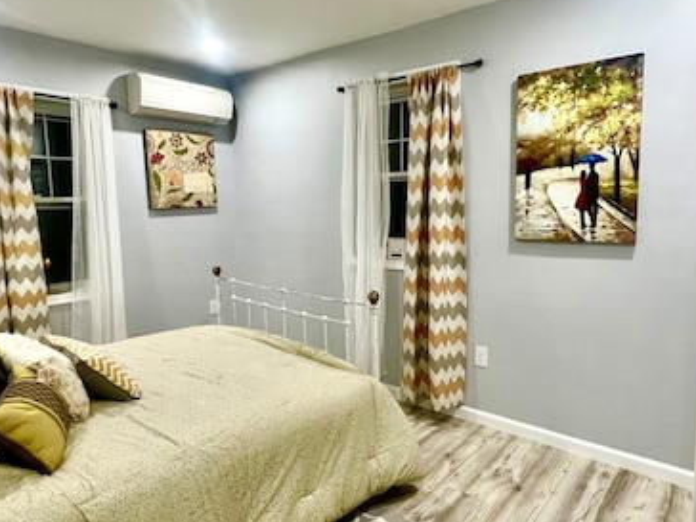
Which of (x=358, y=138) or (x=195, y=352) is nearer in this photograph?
(x=195, y=352)

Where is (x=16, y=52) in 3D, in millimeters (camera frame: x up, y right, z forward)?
(1297, -2065, 3131)

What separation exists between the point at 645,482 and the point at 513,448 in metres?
0.64

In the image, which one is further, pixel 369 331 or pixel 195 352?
pixel 369 331

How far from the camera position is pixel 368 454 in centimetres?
213

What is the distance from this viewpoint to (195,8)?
111 inches

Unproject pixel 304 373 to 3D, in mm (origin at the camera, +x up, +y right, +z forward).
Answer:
(-504, -191, 2212)

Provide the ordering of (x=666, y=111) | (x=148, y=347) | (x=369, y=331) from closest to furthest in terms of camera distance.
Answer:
(x=666, y=111) < (x=148, y=347) < (x=369, y=331)

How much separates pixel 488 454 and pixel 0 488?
2.19 m

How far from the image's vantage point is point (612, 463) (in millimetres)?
2535

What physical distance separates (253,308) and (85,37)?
2.25 m

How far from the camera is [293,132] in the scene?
12.6 ft

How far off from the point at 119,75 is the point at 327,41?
153 cm

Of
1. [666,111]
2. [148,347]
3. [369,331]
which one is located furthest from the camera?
[369,331]

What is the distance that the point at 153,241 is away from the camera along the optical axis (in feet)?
12.8

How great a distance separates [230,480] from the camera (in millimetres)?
1659

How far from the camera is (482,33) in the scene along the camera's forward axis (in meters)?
2.78

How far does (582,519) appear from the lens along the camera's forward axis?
2118 mm

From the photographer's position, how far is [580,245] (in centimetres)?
255

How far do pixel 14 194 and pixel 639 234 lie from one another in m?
3.51

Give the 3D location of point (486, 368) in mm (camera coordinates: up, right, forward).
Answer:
(-647, 837, 2969)

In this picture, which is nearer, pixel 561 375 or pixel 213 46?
pixel 561 375

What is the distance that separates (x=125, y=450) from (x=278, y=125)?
2.91 metres
